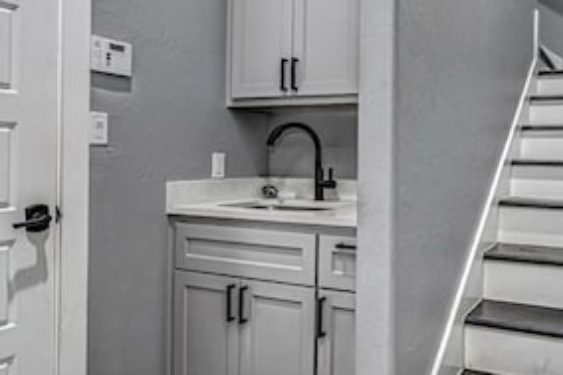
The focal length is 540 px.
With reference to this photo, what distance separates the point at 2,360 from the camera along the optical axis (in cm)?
191

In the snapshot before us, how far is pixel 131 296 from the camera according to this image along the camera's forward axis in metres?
2.28

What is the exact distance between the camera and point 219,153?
2.66 meters

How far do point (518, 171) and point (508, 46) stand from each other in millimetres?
550

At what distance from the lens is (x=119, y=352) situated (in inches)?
88.2

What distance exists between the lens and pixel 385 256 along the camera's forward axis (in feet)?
4.06

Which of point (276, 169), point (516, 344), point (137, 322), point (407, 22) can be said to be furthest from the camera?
point (276, 169)

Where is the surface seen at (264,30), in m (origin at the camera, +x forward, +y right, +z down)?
(2.57, -0.06, -0.73)

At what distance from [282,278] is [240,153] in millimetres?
876

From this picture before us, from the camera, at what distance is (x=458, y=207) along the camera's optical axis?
163 centimetres

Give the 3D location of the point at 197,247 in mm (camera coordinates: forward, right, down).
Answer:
(2353, -313, 237)

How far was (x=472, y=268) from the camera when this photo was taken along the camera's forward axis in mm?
1729

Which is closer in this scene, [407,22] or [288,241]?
[407,22]

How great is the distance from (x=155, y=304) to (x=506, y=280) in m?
1.40

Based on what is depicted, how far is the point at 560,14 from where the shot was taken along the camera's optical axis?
13.0 feet

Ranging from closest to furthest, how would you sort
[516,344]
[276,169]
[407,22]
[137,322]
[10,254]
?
[407,22]
[516,344]
[10,254]
[137,322]
[276,169]

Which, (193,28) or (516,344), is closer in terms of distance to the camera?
(516,344)

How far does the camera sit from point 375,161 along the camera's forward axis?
124 cm

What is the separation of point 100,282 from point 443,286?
1.27 metres

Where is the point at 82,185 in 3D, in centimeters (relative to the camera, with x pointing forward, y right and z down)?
(205, -64, -1)

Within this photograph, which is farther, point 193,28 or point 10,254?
point 193,28

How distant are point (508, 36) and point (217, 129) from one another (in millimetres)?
1399

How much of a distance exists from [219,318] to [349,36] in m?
1.28
